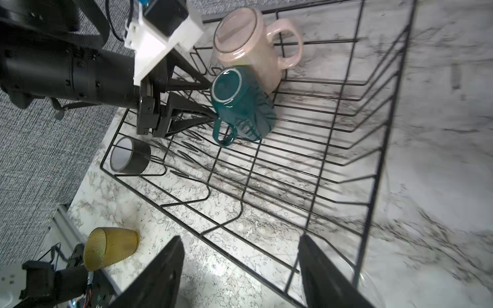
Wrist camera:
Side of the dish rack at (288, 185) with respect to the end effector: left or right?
right

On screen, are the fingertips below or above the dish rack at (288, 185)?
below

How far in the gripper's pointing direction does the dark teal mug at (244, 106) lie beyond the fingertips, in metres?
~0.156 m

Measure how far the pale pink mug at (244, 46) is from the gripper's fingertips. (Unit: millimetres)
~244 mm

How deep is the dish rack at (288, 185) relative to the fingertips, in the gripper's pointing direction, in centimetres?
~16.0 cm

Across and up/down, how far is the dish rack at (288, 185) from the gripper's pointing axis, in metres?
0.075 m right, then 0.083 m down

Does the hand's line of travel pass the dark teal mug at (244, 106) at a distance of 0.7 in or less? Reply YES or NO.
NO

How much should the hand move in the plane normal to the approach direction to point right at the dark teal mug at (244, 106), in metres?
0.003 m right, then 0.036 m up

